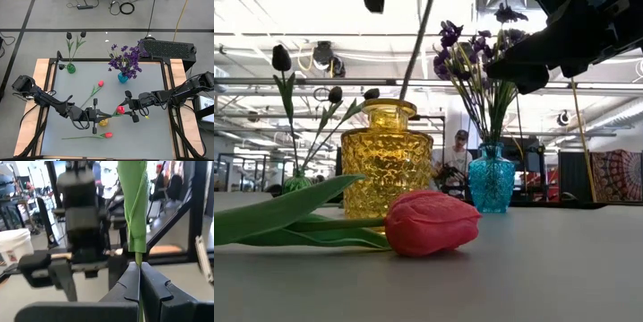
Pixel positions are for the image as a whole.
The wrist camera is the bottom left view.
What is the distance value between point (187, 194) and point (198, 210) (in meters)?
0.062

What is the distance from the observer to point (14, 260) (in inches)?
90.80

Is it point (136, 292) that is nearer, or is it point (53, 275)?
point (136, 292)

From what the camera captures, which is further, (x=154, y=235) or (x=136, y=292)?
(x=154, y=235)

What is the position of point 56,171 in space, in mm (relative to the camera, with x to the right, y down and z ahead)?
(-332, -460, 1077)

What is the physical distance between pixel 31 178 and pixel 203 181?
4.885m

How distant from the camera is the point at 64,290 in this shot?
21.5cm

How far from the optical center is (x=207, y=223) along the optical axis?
10.451 ft

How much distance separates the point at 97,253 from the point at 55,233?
11.516 ft

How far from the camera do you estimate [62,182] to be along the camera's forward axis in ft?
0.773

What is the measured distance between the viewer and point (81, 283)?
1.695 feet

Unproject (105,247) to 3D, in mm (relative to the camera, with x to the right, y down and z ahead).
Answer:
(-1, 10, 252)

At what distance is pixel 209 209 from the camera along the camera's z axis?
3.380m

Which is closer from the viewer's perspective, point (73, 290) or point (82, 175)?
point (73, 290)

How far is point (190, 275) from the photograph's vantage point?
0.465 meters

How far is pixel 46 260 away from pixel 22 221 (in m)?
4.630

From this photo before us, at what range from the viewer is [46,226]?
128.46 inches

